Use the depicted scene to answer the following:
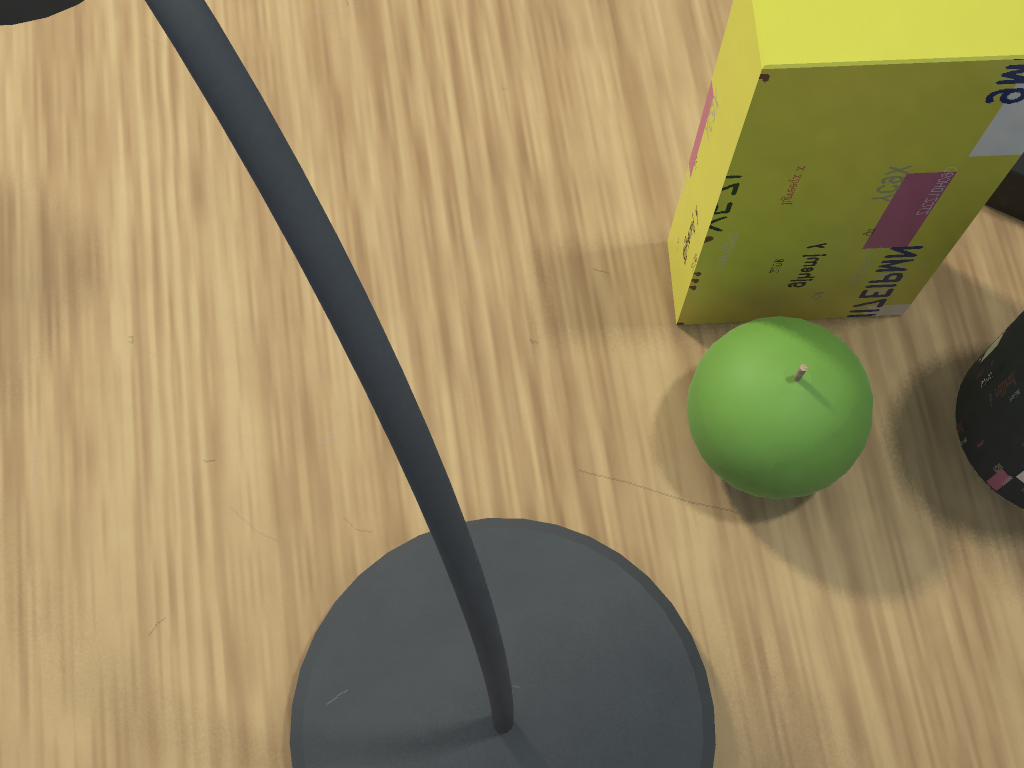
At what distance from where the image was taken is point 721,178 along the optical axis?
41.4 centimetres

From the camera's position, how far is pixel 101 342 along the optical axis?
0.513 metres

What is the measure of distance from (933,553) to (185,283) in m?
0.310

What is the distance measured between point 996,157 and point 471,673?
0.243 m

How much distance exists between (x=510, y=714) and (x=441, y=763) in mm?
49

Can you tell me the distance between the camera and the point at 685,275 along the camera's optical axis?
49.1 centimetres

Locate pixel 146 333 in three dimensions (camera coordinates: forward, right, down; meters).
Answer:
(0.515, -0.145, -0.020)

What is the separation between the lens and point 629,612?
46.1 cm

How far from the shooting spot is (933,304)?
0.523 meters

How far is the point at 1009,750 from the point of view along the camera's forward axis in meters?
0.463

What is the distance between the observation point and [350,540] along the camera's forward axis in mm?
487

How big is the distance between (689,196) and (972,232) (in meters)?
0.139

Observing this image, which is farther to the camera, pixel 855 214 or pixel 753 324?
pixel 753 324

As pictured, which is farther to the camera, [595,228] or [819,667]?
[595,228]

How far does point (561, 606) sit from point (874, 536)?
12.5 cm

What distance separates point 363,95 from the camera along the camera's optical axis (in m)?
0.554

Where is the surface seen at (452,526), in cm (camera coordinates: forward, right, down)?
(25.3, -1.2, 2.8)

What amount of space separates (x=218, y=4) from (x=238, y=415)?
0.630 ft

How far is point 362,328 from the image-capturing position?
208mm

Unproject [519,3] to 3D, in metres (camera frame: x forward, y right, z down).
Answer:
(0.572, 0.003, -0.168)

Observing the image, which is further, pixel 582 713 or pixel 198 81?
pixel 582 713

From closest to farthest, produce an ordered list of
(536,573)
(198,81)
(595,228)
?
(198,81)
(536,573)
(595,228)

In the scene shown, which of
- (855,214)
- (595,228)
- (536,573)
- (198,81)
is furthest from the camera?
(595,228)
